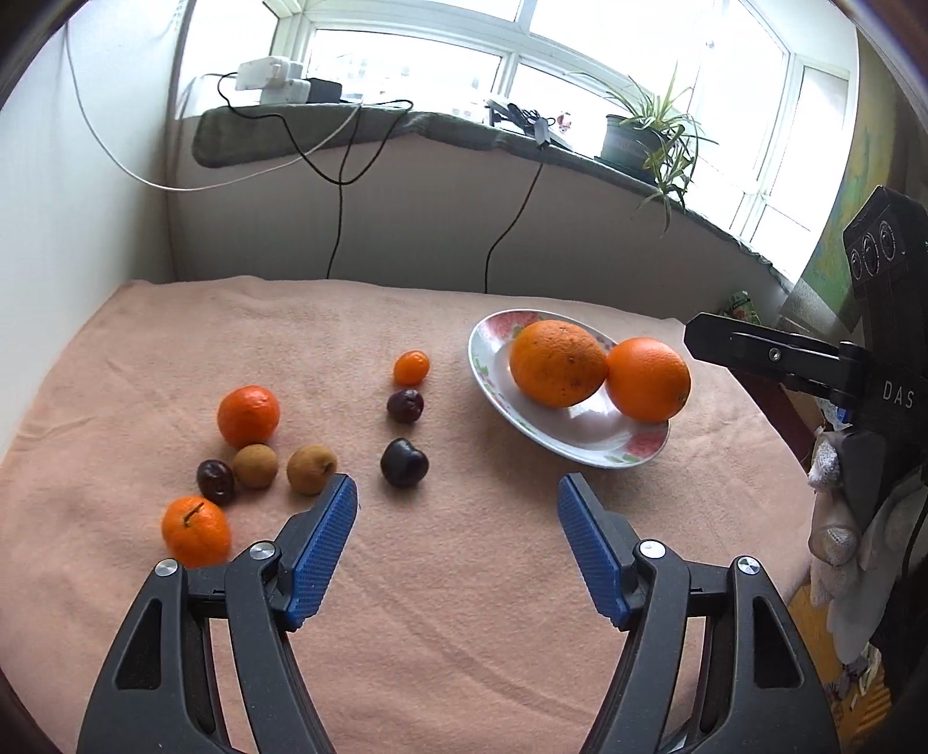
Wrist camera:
To grasp the smooth bright orange at (558, 368), what opening width is needed?
A. 300 mm B. 144 mm C. 69 mm D. 33 mm
Answer:
C
Estimate how far the smooth bright orange at (558, 368) lies from the white floral plate at (591, 433) in the physical scene.
A. 61 mm B. 28 mm
Answer:
A
